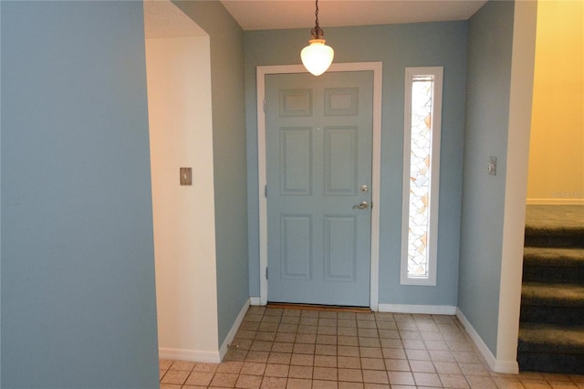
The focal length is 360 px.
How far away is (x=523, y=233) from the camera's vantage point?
2109 millimetres

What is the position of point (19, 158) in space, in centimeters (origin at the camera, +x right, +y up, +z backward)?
(-65, 9, -85)

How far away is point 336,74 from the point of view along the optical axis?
2.88 meters

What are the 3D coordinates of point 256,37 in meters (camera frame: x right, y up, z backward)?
(-0.29, 1.28, -2.92)

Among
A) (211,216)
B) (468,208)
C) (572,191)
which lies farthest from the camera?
(572,191)

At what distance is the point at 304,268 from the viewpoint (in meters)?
3.10

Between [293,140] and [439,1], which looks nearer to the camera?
[439,1]

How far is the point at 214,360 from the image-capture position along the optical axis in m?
2.34

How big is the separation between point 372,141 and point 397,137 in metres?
0.20

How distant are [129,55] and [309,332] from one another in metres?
2.21

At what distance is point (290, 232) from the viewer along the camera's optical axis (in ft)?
10.1

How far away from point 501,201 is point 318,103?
4.96ft

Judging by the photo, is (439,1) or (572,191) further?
(572,191)

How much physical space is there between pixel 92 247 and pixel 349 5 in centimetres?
219

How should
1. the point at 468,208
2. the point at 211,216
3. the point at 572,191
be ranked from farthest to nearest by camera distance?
the point at 572,191 > the point at 468,208 > the point at 211,216

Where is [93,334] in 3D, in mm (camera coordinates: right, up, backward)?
(-634, -448, -1142)

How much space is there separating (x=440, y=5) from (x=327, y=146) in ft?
4.13

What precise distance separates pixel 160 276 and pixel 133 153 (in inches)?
48.0

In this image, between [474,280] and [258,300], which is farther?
[258,300]

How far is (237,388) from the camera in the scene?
2.08 metres

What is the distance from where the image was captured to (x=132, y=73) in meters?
1.35

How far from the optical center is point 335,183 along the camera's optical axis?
2.98 meters

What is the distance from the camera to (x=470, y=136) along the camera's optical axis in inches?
105
